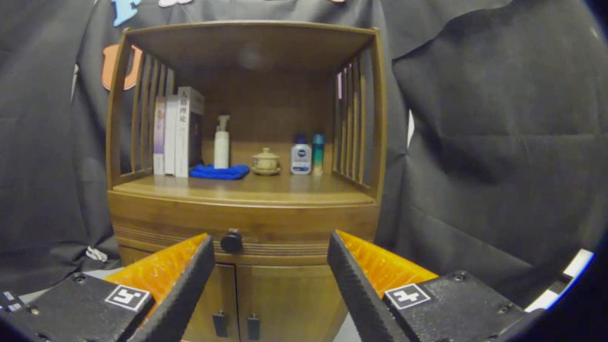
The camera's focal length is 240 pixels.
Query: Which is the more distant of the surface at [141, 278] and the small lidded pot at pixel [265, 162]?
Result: The small lidded pot at pixel [265, 162].
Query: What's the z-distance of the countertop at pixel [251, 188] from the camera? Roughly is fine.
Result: 523 millimeters.
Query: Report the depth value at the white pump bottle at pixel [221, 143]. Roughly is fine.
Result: 683 millimeters.
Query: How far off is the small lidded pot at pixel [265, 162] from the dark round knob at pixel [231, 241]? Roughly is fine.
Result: 342 millimeters.
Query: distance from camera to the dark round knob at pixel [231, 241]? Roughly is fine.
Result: 387 millimeters.
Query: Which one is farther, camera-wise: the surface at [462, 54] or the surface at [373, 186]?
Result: The surface at [462, 54].
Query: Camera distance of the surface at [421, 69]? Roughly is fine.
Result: 849 millimeters.
